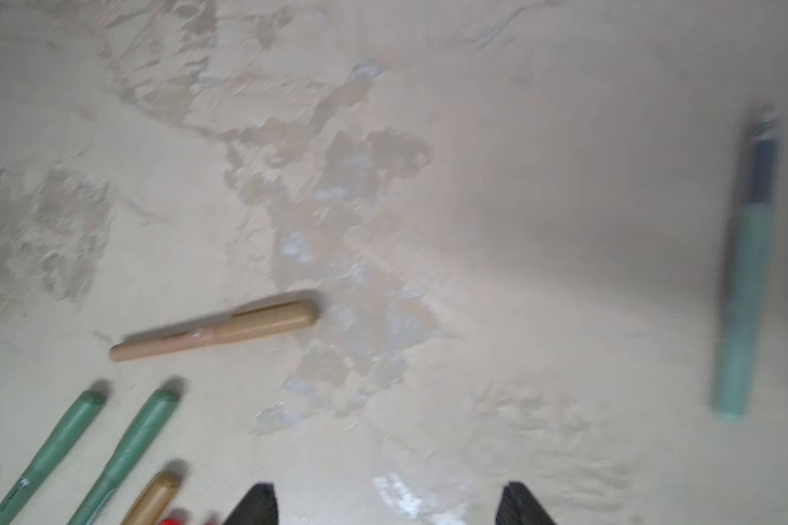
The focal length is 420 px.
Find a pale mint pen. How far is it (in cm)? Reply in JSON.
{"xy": [753, 218], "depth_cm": 17.3}
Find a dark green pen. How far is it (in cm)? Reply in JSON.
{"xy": [85, 407], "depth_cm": 25.6}
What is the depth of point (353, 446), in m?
0.22
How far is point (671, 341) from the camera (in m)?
0.18
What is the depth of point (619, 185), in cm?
19.6
